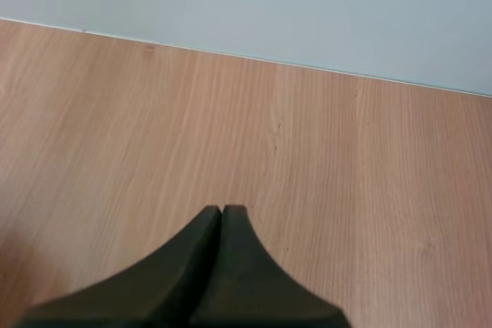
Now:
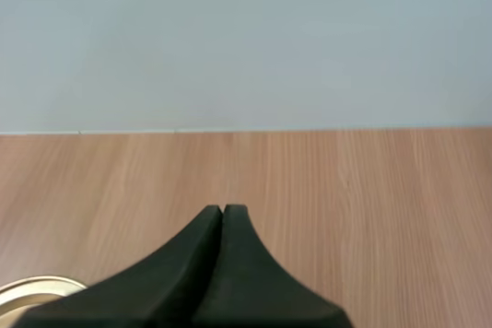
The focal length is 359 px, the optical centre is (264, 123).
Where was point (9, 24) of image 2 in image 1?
out of view
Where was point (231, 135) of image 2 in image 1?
[153, 48]
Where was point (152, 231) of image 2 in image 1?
[34, 148]
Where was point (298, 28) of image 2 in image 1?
out of view
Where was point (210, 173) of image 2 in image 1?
[120, 89]
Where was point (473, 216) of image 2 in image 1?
[402, 180]
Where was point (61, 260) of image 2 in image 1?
out of view
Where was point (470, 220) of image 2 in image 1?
[398, 184]
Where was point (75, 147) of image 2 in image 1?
out of view
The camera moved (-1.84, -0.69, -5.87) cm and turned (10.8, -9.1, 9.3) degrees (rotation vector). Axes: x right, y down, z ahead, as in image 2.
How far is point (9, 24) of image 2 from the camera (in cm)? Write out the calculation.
In image 1: out of view, so can't triangulate
Estimated depth ≈ 34.4 cm
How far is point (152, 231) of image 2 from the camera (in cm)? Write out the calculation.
In image 1: (34, 148)
Lens distortion: small
Corrected for the turn = (34, 148) rotated by (-10.8, 9.1, -9.3) degrees = (112, 244)
Disparity in x = 112 − 152 = -40 px
Pixels from centre = 112 − 264 = -152 px
Depth = (focal length × move right − pixels from centre × move ahead) ÷ disparity = (359 × (-1.84) − (-152) × (-5.87)) ÷ (-40) = (-660.56 − 892.24) ÷ (-40) = -1552.8 ÷ (-40) = 38.8 cm
